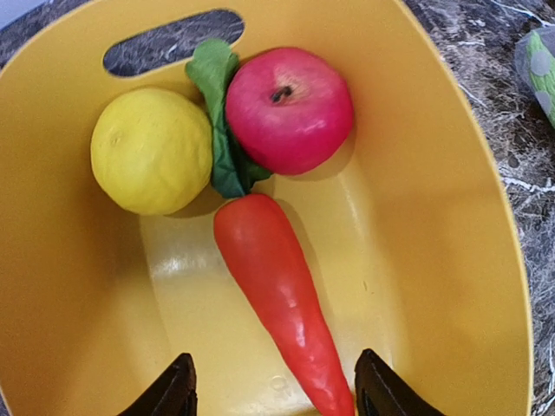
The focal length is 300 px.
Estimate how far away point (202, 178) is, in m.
0.165
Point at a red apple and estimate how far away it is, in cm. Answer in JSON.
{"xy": [290, 113], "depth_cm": 14.0}
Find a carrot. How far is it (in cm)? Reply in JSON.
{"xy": [257, 242], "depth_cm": 15.5}
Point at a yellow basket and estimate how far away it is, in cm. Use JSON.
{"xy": [110, 290], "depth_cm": 16.9}
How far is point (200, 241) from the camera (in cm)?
19.6
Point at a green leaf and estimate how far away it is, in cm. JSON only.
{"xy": [212, 67], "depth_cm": 15.7}
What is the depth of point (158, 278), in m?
0.192
